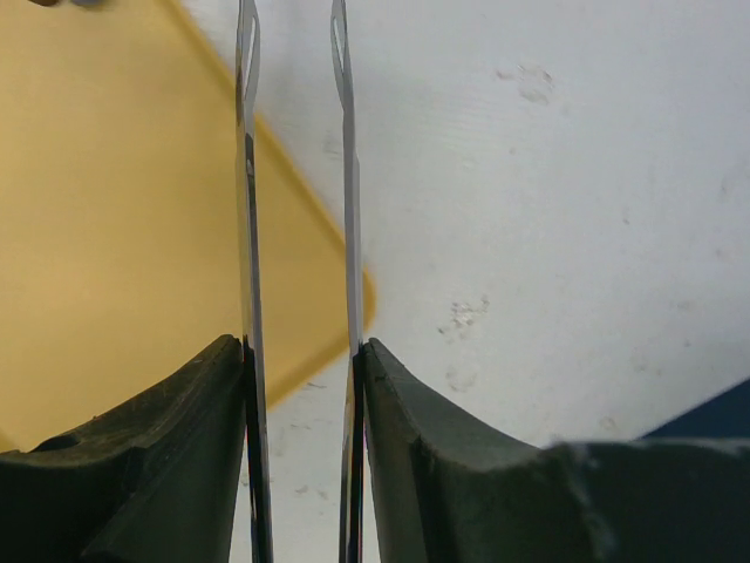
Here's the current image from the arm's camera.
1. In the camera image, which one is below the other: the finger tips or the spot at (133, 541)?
the spot at (133, 541)
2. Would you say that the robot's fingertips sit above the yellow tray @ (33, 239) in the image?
no
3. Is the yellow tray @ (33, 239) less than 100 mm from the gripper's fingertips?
no
